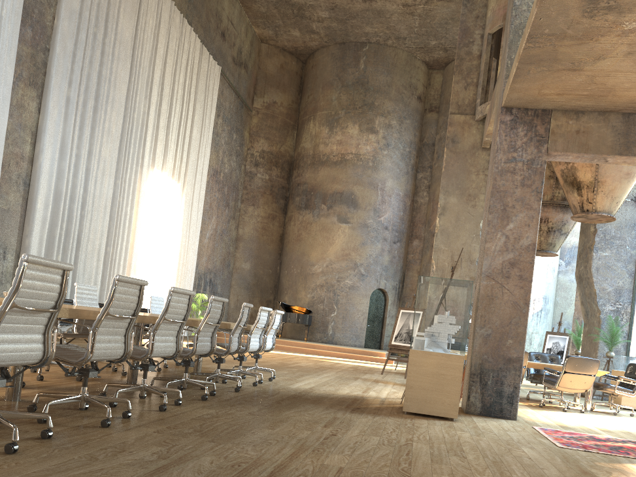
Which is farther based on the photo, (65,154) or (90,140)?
(90,140)

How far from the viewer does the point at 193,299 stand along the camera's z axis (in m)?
18.5

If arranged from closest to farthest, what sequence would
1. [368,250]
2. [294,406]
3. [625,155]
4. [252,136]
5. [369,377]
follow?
[294,406] → [625,155] → [369,377] → [368,250] → [252,136]

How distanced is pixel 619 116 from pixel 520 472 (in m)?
5.11

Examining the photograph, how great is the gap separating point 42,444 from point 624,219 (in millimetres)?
13191

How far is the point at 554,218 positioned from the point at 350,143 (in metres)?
8.63

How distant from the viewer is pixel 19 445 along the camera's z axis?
297 centimetres

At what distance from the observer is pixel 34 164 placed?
10809mm

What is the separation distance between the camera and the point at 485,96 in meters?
14.8

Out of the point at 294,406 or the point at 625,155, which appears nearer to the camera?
the point at 294,406

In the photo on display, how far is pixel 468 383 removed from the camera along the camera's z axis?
6.97 meters

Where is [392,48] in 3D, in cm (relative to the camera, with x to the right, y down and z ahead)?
(276, -695, 2249)

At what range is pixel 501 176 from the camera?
7333 mm

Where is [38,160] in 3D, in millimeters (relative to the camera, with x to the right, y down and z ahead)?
(-5108, -1409, 10810)

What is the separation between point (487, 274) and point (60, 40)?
9.00 m

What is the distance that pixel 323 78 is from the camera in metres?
22.9

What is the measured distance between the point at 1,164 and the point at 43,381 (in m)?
5.99

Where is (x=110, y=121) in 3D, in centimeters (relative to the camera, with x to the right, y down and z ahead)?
(-453, -252, 1300)

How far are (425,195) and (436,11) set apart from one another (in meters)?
6.44

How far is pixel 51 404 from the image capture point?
3625 millimetres

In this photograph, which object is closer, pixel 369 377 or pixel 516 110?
pixel 516 110

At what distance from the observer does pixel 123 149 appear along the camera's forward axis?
44.3 feet

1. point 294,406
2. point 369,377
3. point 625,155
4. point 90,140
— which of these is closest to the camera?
point 294,406
